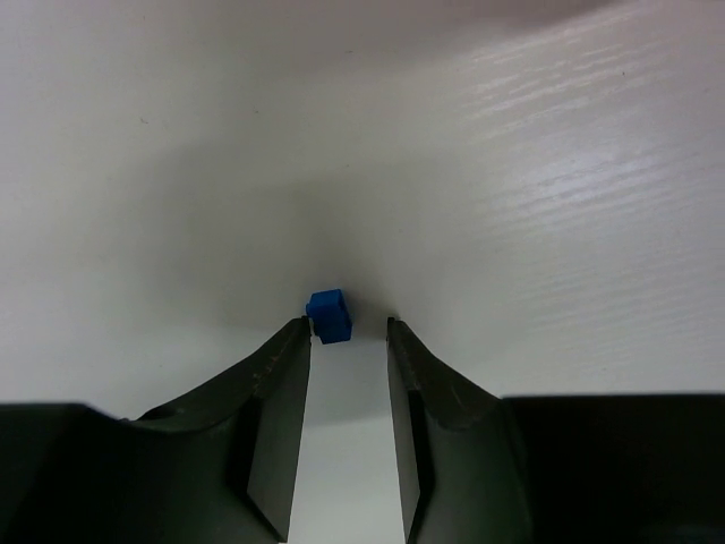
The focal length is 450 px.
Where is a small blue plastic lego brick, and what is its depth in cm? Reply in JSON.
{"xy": [325, 308], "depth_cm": 13.9}
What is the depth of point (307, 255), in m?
0.138
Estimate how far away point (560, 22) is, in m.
0.101
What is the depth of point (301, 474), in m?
0.196
